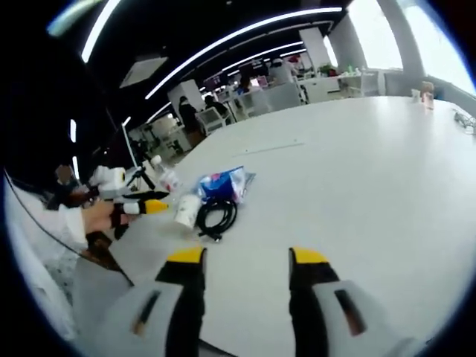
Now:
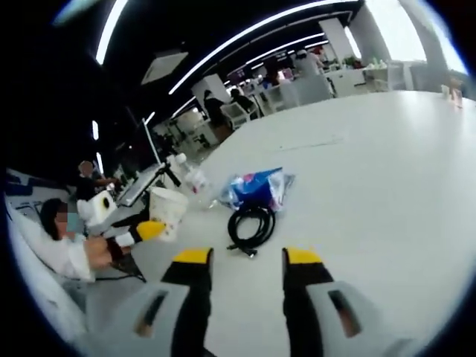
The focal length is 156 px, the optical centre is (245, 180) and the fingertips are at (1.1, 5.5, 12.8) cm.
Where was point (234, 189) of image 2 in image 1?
[202, 186]
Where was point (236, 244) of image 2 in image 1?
[204, 231]
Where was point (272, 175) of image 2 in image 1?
[234, 172]
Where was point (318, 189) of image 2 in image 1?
[276, 184]
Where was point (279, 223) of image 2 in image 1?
[240, 213]
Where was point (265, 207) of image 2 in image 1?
[229, 200]
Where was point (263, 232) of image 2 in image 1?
[227, 220]
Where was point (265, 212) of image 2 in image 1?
[228, 204]
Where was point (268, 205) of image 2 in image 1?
[231, 198]
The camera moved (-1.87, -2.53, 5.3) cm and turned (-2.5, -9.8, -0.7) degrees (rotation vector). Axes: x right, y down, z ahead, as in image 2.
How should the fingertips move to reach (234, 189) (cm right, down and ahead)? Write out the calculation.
Match in image 1: (202, 186)
Lens distortion: small
Corrected for the turn = (202, 186) rotated by (2.5, 9.8, 0.7) degrees = (230, 179)
Shift in y = 179 - 189 = -10 px
Pixels from centre = 179 - 180 = -1 px
Depth = (focal length · move down - pixels from centre · move ahead) / shift = (156 · (-2.53) - (-1) · 5.3) / (-10) = (-394.68 - (-5.3)) / (-10) = -389.38 / (-10) = 38.9 cm
Right of the camera ≈ -2.6 cm
Down from the camera ≈ 2.2 cm
Offset = (right, down, depth) - fingertips = (-2.6, 2.2, 38.9) - (1.1, 5.5, 12.8) = (-3.7, -3.3, 26.1) cm
Is that point where the fingertips would close? no
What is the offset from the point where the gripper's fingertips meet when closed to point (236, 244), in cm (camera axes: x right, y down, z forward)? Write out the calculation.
Match in image 1: (204, 231)
Lens distortion: small
Corrected for the turn = (204, 231) rotated by (2.5, 9.8, 0.7) degrees = (231, 222)
Shift in y = 222 - 244 = -22 px
Pixels from centre = 222 - 180 = 42 px
Depth = (focal length · move down - pixels from centre · move ahead) / shift = (156 · (-2.53) - 42 · 5.3) / (-22) = (-394.68 - 222.6) / (-22) = -617.28 / (-22) = 28.1 cm
Right of the camera ≈ -1.6 cm
Down from the camera ≈ 12.3 cm
Offset = (right, down, depth) - fingertips = (-1.6, 12.3, 28.1) - (1.1, 5.5, 12.8) = (-2.7, 6.8, 15.3) cm
Is that point where the fingertips would close? no
